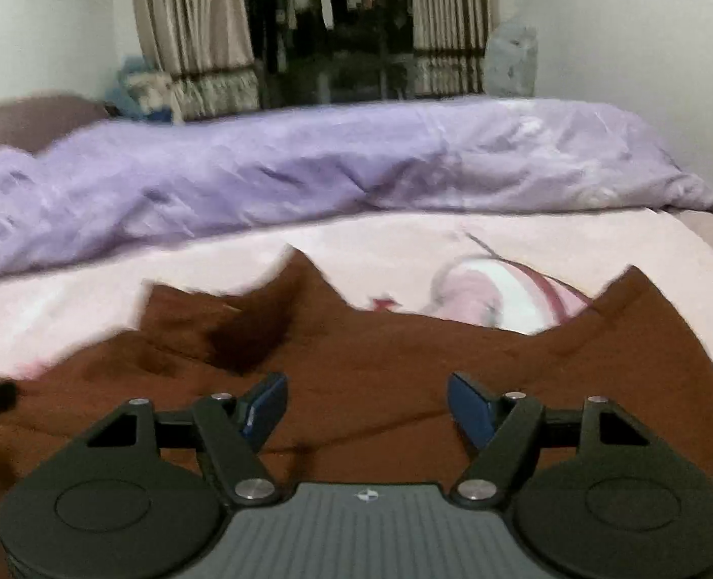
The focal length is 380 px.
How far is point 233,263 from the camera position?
0.42m

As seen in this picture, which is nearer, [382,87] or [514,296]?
[514,296]

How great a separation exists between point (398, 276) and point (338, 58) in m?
3.13

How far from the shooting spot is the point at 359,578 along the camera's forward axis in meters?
0.04

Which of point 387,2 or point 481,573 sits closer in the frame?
point 481,573

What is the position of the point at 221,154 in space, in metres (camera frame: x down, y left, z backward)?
(-0.241, 0.243, -0.624)

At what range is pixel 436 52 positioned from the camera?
2144 mm

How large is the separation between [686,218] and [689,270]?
0.20 m

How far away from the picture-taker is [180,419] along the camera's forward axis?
0.281ft

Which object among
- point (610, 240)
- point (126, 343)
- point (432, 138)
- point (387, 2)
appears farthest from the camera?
point (387, 2)

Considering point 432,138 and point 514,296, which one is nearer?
point 514,296

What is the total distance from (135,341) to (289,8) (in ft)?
10.67

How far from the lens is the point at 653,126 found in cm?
102.6

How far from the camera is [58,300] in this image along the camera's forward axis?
41.5 centimetres

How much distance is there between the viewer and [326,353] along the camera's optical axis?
23.8 cm

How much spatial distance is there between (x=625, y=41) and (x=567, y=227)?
1.41m

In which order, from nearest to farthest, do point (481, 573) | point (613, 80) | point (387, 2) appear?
point (481, 573), point (613, 80), point (387, 2)

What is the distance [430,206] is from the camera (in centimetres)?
47.3

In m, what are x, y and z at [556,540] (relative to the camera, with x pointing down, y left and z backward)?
(0.036, -0.029, -0.041)

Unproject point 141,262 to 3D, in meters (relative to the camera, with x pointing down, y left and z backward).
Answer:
(-0.038, 0.294, -0.464)

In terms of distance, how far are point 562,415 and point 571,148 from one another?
0.64m

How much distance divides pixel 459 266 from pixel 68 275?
0.57 meters

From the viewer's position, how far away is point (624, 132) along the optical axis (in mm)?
618
